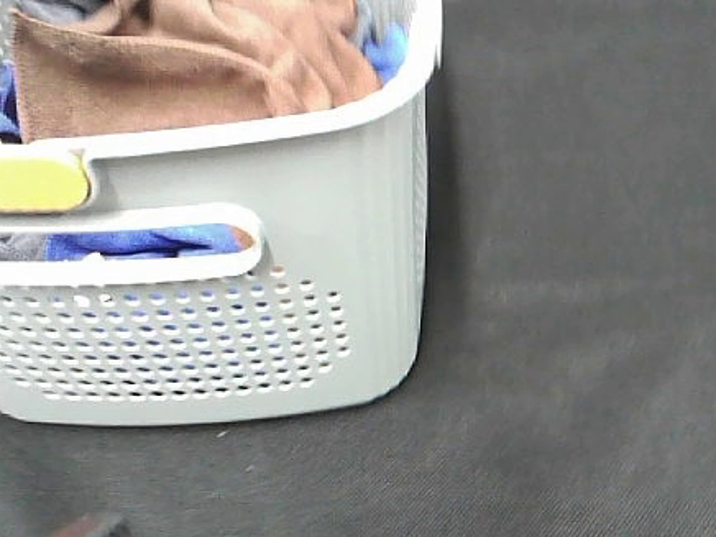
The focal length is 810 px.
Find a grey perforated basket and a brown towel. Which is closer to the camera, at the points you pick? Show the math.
Grey perforated basket: pixel (201, 321), depth ~ 35.2 cm
Brown towel: pixel (184, 56), depth ~ 42.1 cm
Depths: 35.2 < 42.1
Closer: grey perforated basket
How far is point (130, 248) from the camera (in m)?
0.410
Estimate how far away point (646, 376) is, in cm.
44.6
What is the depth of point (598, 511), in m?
0.395
